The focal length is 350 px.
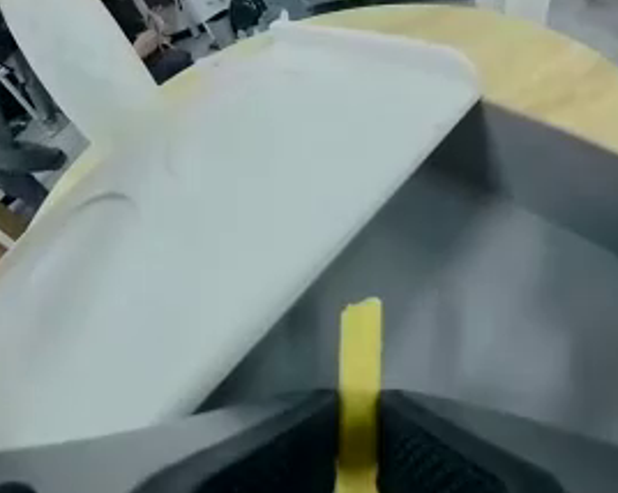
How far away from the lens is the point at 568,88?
0.684 feet

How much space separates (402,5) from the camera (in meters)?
0.369

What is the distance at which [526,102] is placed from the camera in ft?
0.717

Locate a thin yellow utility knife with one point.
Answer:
(358, 404)

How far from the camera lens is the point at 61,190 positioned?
0.373 m

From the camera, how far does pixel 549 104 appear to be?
8.22 inches

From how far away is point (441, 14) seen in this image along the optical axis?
32.6 centimetres

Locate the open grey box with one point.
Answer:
(605, 183)

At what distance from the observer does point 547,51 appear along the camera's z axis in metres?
0.236

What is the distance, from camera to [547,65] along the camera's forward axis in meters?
0.228
